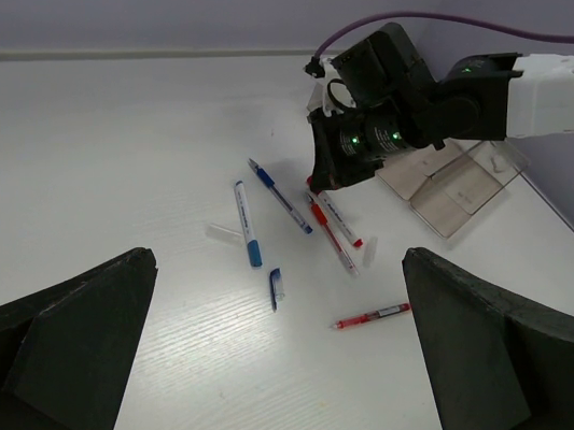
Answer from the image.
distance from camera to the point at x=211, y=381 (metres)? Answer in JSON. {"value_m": 0.39}
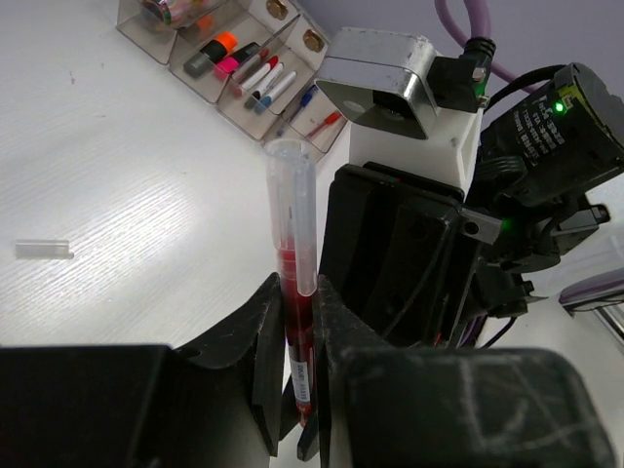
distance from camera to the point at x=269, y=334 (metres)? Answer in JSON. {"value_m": 0.09}
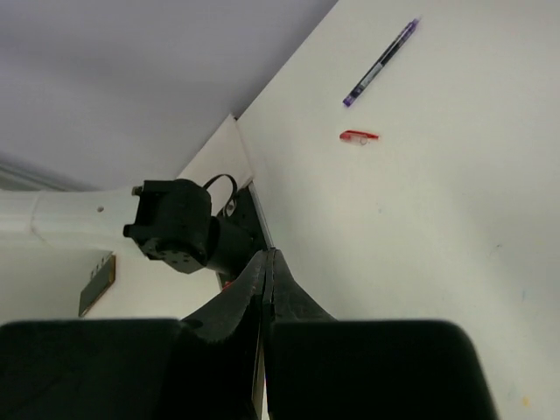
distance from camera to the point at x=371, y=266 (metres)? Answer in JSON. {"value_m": 0.31}
